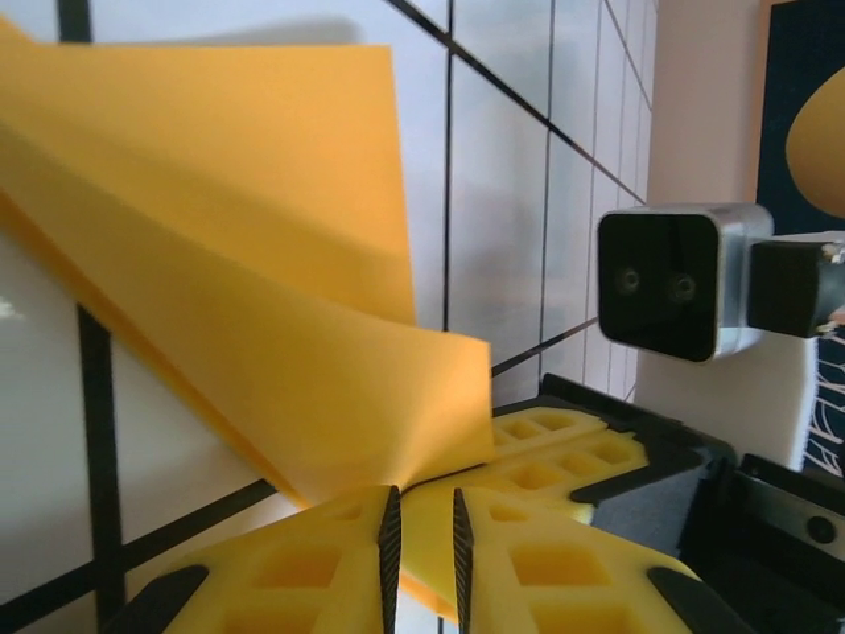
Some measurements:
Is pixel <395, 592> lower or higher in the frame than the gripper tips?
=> Lower.
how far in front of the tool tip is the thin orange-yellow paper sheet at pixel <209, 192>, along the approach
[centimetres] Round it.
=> 1 cm.
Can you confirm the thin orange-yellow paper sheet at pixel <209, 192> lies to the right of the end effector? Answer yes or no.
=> No.
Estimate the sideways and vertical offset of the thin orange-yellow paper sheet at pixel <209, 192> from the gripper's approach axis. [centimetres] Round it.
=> Left 3 cm, up 5 cm.
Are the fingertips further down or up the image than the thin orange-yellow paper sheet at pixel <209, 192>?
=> Down.
